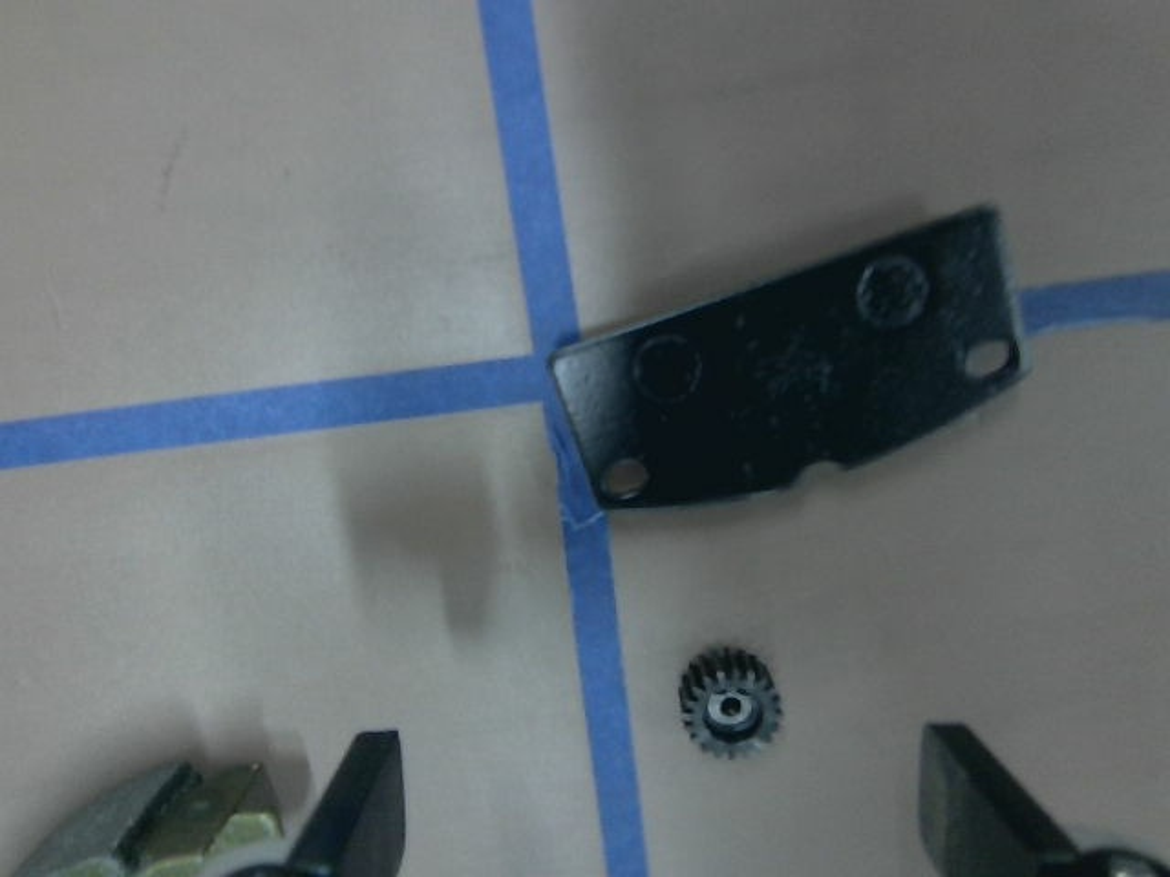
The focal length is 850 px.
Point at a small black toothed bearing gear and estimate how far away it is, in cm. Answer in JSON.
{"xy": [728, 698], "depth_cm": 18.6}
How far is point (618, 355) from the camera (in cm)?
16.4
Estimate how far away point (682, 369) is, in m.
0.164
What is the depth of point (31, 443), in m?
0.179
